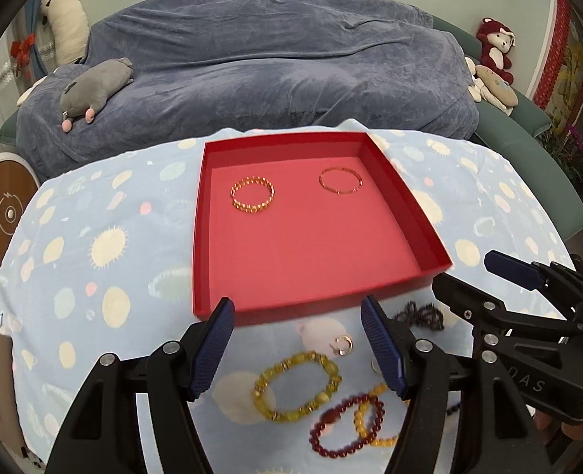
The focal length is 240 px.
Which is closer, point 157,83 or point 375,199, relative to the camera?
point 375,199

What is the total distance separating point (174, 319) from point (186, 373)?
165 millimetres

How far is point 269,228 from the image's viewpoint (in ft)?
0.902

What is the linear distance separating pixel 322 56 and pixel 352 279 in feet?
3.739

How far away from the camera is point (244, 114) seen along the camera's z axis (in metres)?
0.733

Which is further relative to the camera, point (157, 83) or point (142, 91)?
point (157, 83)

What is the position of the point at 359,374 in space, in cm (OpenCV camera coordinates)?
(6.1, 12.5, 18.5)

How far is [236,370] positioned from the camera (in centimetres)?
18.4

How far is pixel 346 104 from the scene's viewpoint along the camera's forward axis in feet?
2.526

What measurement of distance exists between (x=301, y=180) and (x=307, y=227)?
84 mm

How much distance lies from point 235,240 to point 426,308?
0.728 feet

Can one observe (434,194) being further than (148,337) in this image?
Yes

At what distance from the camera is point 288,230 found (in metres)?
0.275

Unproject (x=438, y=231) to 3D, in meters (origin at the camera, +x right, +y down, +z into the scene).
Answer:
(0.201, -0.007, 0.284)

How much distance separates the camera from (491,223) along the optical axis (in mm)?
302

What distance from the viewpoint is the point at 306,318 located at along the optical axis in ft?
0.703

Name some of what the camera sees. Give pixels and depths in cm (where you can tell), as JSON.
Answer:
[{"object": "blue-grey cover", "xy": [277, 61], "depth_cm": 83.5}, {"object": "yellow-green bead bracelet", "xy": [296, 386]}, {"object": "gold beaded bracelet", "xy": [252, 196]}, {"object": "dark bead strand", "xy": [420, 314]}, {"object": "red tray", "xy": [308, 295]}, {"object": "yellow bracelet", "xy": [368, 423]}]

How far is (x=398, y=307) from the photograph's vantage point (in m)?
0.223
